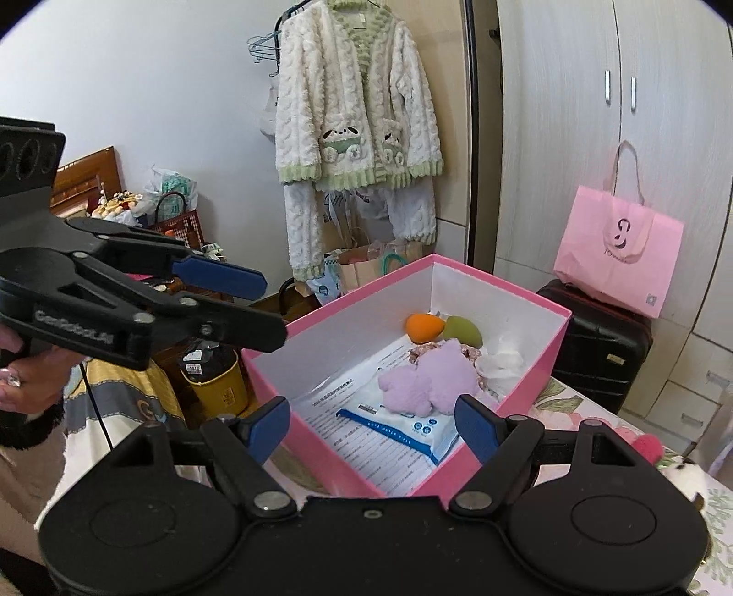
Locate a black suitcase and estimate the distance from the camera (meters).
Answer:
[596,349], 0.710 meters

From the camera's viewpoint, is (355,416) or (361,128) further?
(361,128)

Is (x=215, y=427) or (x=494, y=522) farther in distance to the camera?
(x=215, y=427)

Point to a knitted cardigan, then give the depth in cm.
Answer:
(358, 110), 85.8 cm

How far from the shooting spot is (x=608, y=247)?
0.682m

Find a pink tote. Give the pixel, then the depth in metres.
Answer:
(619, 252), 0.664 metres

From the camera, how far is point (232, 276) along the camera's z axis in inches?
7.40

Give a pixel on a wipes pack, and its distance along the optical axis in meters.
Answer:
(403, 433), 0.326 meters

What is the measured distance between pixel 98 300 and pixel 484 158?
1251 millimetres

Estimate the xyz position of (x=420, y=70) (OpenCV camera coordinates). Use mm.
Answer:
(159, -826, 879)

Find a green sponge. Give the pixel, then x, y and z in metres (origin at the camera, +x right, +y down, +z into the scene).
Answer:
(463,330), at (0.118, 0.007, 0.429)

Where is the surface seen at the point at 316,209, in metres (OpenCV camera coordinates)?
(-0.173, -0.364, 1.028)

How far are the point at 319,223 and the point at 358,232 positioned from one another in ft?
2.009

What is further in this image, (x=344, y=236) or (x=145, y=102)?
(x=344, y=236)

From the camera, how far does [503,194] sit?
0.940 m

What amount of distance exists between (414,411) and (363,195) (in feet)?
4.146

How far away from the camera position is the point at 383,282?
402 millimetres

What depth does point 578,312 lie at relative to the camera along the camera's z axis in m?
0.748

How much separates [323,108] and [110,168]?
86.9 cm

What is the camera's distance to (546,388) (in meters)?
0.385

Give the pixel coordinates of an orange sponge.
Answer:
(424, 326)

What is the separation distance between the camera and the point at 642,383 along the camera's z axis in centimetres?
84.4

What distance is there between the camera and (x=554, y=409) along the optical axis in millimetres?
358
